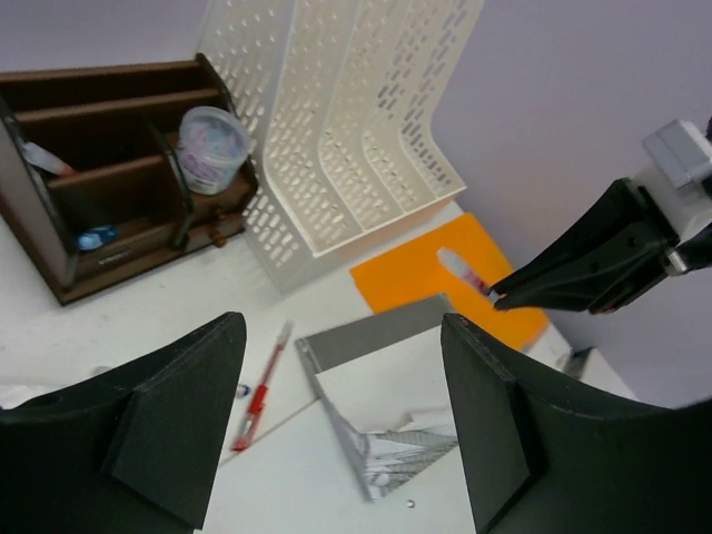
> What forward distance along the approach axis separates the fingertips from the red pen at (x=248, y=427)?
63 mm
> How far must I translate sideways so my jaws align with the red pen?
Left: 98 mm
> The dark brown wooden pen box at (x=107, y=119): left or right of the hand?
Left
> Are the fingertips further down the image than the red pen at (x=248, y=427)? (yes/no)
No
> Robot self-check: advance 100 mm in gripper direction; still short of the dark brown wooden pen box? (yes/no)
Yes
